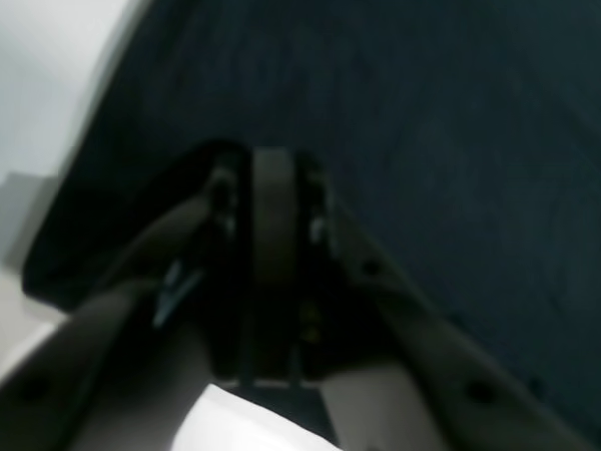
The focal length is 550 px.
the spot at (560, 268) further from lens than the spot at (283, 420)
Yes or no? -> yes
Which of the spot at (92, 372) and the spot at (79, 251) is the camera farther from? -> Ranking the spot at (92, 372) and the spot at (79, 251) by depth, the farther comes out as the spot at (79, 251).
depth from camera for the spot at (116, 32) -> Seen from the camera, the spot at (116, 32) lies at a depth of 6.5 inches.
